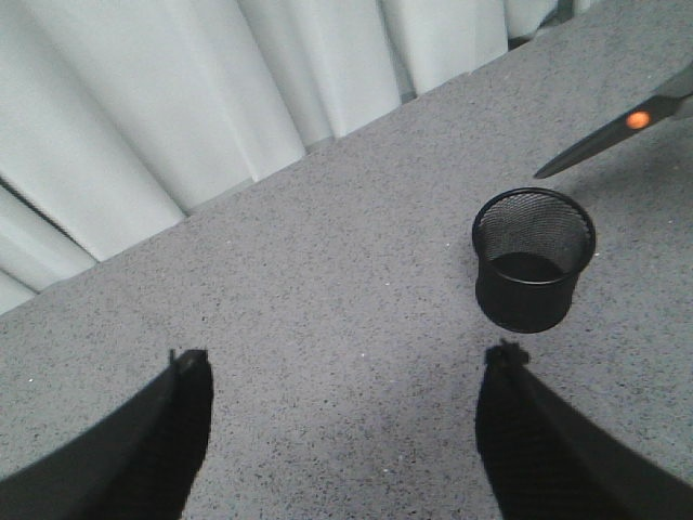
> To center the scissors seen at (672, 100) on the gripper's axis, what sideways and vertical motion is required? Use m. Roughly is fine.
right by 0.19 m, up by 0.04 m
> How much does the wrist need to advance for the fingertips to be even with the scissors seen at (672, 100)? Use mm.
223 mm
